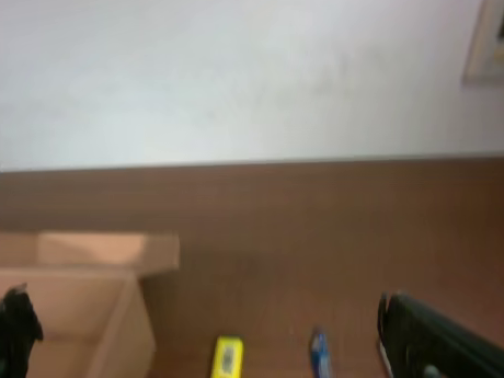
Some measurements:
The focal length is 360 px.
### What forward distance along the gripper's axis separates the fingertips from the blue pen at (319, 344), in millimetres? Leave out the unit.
175

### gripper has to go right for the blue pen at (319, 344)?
Yes

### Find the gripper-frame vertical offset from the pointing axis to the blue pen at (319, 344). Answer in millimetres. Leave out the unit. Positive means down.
+217

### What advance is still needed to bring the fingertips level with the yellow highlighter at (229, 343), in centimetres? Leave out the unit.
17.6

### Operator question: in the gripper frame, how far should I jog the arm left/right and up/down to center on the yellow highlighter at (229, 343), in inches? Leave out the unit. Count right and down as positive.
(+0.7, +8.5)

